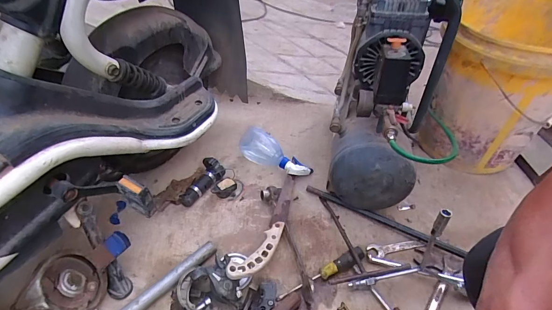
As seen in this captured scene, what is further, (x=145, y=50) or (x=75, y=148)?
(x=145, y=50)

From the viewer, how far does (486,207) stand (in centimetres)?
74.7

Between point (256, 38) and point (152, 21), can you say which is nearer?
point (152, 21)

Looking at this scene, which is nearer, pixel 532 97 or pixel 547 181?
pixel 547 181

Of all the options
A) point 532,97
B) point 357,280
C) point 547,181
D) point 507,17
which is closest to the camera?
point 547,181

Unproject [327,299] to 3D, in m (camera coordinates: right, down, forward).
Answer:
(0.095, 0.269, 0.580)

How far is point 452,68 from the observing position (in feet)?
2.30

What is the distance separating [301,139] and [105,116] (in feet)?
1.79

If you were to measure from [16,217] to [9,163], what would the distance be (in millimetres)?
85

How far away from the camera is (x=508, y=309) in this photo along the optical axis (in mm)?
239

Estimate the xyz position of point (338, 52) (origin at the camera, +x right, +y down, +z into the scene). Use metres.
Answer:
(0.281, -0.461, 1.398)

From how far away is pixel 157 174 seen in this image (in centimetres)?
81.9

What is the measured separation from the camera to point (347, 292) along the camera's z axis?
58.5 centimetres

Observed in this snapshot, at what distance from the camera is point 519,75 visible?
59.9cm

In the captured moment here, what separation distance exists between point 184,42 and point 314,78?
630 mm

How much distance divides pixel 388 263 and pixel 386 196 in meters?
0.13

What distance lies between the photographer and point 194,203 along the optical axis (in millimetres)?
742

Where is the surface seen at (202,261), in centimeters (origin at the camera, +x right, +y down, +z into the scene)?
(-14.5, 21.2, 62.0)

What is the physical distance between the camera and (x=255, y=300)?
553 millimetres

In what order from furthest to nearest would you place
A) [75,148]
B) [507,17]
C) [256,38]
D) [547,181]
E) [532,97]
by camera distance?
[256,38]
[507,17]
[532,97]
[75,148]
[547,181]

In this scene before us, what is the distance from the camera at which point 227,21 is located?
0.77 meters

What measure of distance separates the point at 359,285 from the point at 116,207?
56.7 cm

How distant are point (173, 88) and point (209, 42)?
0.18 m
